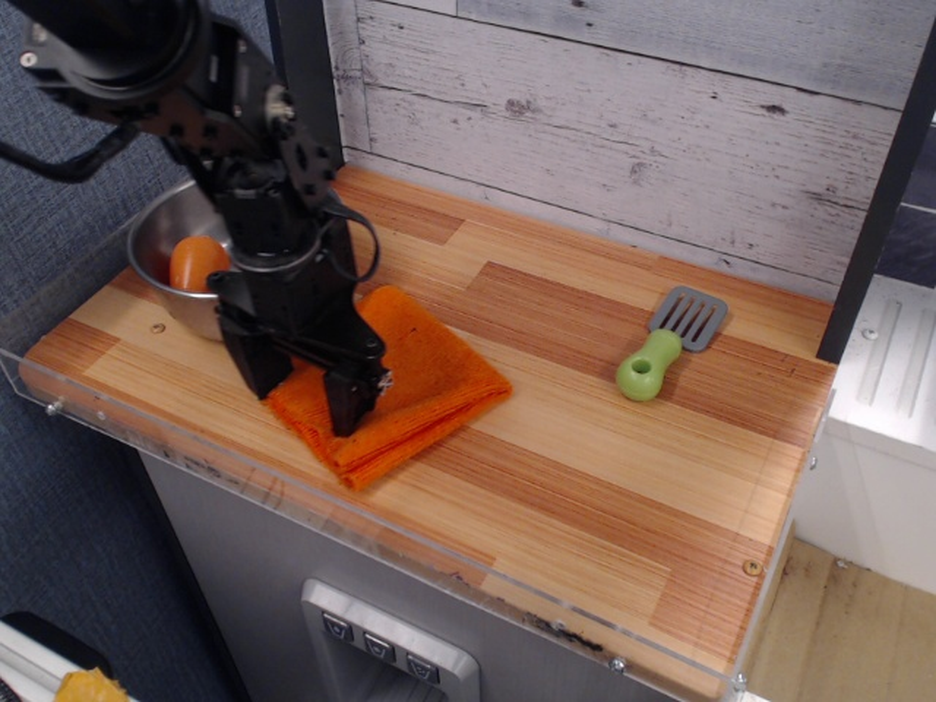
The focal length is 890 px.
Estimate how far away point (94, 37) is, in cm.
23.8
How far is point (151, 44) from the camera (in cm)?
24.0
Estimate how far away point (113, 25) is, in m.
0.23
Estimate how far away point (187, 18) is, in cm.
25.1
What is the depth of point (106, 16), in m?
0.23
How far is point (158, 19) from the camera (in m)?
0.24
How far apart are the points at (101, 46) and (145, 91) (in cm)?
1.7
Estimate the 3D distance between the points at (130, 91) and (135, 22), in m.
0.03
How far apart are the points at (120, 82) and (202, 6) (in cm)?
3.2
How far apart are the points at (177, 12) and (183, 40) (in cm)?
0.9
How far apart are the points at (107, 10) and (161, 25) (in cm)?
2.4
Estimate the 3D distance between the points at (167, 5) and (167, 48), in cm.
1.2
